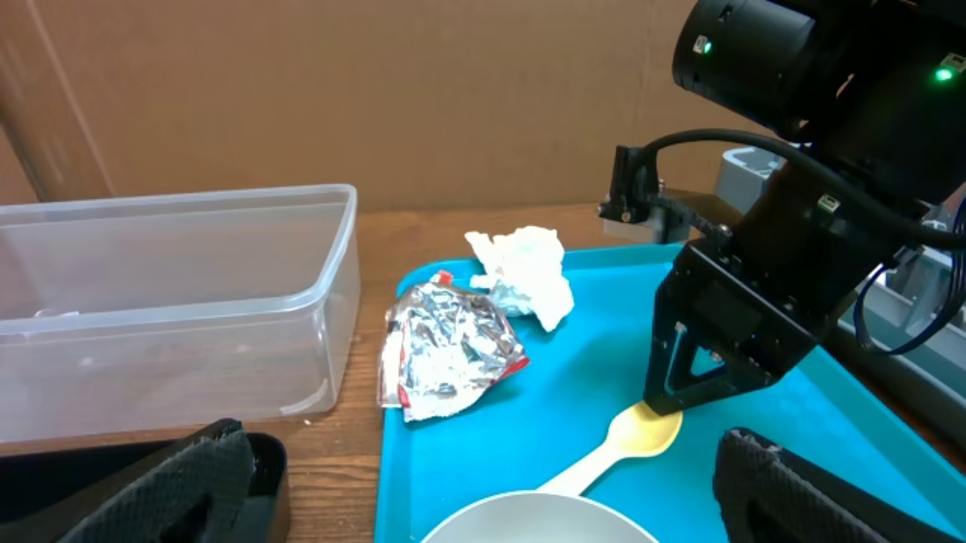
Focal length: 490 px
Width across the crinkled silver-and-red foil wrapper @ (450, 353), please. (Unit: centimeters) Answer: 9.2
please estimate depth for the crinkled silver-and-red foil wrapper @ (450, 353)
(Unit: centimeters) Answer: 31.5
